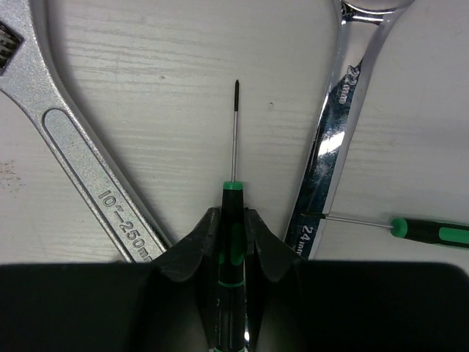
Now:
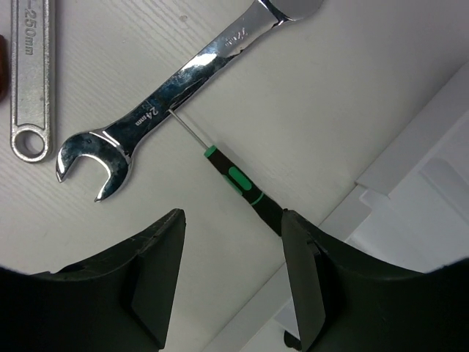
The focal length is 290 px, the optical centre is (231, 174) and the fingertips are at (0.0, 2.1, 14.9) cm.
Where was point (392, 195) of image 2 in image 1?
out of view
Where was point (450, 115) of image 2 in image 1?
out of view
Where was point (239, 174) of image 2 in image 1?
[459, 232]
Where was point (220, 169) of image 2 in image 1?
[427, 240]
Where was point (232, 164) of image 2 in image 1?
[438, 226]
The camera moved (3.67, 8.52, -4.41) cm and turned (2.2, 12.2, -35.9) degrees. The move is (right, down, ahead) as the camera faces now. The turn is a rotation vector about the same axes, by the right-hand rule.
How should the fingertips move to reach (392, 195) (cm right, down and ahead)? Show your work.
In image 1: out of view, so can't triangulate
Depth by eye ≈ 18.4 cm
Right of the camera = (x - centre x) · depth / focal length = (392 - 231) · 18.4 / 290 = 10.2 cm
Down from the camera = (y - centre y) · depth / focal length = (195 - 174) · 18.4 / 290 = 1.3 cm
From the fingertips = (right, down, depth) - fingertips = (10.2, 1.3, 18.4) - (0.0, 2.1, 14.9) = (10.2, -0.8, 3.5) cm
Would closing now pinch that exact spot? no
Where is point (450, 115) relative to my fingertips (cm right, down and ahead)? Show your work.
In image 1: out of view, so can't triangulate
Depth by eye ≈ 18.8 cm
Right of the camera ≈ 14.4 cm
Down from the camera ≈ -3.9 cm
From the fingertips = (right, down, depth) - fingertips = (14.4, -3.9, 18.8) - (0.0, 2.1, 14.9) = (14.4, -6.0, 3.9) cm
Would closing now pinch that exact spot? no
